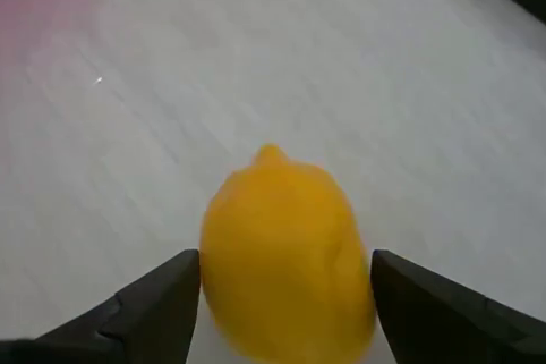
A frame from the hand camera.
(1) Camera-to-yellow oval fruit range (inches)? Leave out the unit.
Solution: 3.8
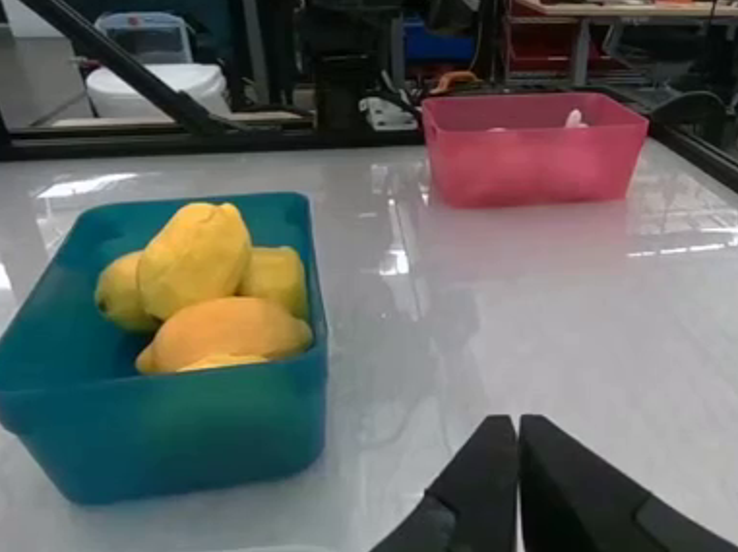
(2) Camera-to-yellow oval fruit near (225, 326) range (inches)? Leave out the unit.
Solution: 11.3
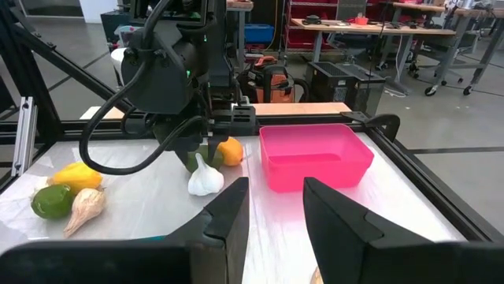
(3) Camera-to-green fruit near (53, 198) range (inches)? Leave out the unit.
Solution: 14.1
